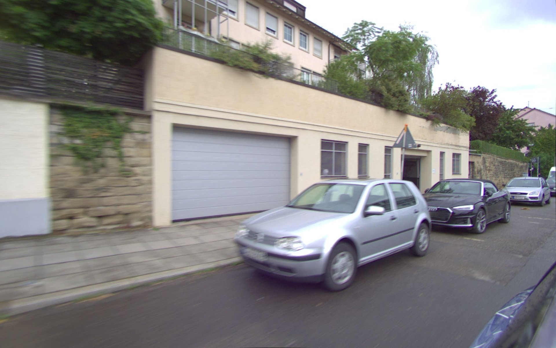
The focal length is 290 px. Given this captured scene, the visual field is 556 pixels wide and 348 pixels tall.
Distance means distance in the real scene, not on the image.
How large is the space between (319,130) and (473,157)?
17975mm

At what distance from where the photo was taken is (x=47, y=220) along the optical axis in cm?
547

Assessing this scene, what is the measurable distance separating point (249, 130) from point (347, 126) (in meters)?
4.83

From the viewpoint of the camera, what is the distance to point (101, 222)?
20.2 ft

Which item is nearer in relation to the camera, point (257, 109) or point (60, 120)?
point (60, 120)

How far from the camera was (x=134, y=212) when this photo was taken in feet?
21.4

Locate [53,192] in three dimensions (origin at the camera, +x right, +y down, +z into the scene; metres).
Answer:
(-4.28, 0.40, 5.57)

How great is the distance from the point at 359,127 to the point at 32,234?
10884 mm

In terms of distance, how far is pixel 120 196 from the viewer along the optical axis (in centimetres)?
632

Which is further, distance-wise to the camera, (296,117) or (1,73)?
(296,117)

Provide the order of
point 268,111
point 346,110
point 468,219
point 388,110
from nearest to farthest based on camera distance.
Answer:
point 468,219 → point 268,111 → point 346,110 → point 388,110

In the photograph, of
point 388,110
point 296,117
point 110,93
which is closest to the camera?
point 110,93

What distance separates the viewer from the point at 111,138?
6294mm

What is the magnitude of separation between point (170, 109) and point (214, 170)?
206 cm

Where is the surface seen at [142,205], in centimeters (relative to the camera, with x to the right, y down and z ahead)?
(-304, 77, 665)

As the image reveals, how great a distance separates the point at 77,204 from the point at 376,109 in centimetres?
1161

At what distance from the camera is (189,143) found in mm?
7761

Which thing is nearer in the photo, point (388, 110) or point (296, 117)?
point (296, 117)

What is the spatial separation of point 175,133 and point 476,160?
23.9 meters

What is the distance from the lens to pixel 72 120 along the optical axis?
587cm

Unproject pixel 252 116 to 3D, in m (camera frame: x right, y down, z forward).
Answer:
(-0.66, -1.56, 8.57)

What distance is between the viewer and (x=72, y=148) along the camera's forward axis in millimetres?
5824

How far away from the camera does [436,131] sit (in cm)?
1712
